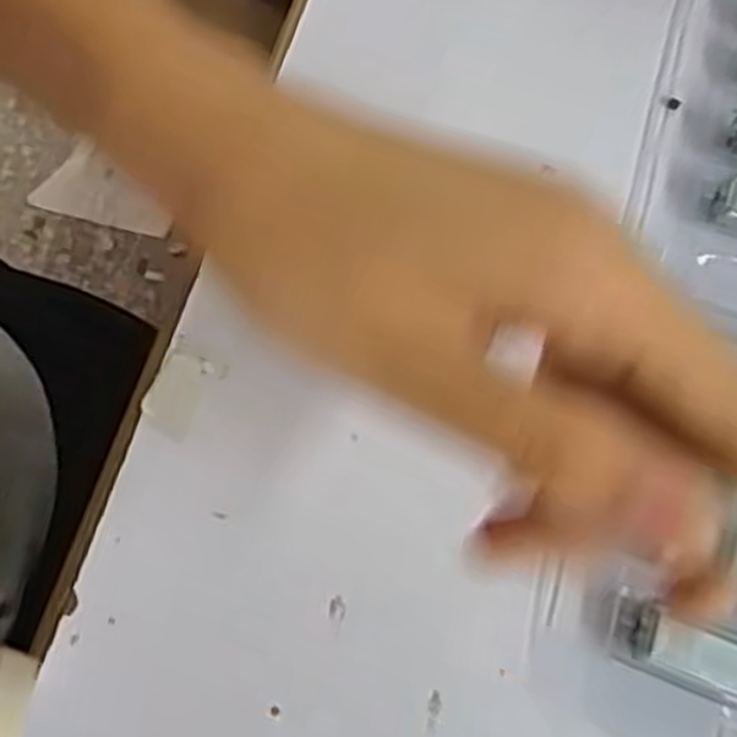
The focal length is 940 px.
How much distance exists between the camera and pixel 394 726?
24.5cm

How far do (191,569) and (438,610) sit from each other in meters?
0.062

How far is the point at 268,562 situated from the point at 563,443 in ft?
0.358

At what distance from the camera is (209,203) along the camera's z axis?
0.588 ft

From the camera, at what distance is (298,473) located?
0.839ft

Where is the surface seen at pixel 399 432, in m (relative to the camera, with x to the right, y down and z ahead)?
(0.007, 0.016, 0.259)

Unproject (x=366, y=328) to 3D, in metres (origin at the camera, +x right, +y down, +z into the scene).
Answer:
(-0.001, -0.007, 0.167)

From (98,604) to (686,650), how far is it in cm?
13.9

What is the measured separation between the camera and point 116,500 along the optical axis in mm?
247

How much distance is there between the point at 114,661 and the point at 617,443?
0.139 meters

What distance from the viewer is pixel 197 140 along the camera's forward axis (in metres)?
0.181

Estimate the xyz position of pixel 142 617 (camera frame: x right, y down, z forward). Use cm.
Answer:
(-5.7, 6.1, 24.2)

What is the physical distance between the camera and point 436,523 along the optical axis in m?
0.256

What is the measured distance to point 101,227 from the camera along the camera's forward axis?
103.6 cm

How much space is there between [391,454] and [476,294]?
9.9 cm

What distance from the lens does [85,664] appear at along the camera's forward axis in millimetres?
236

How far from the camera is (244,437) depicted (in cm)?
25.6
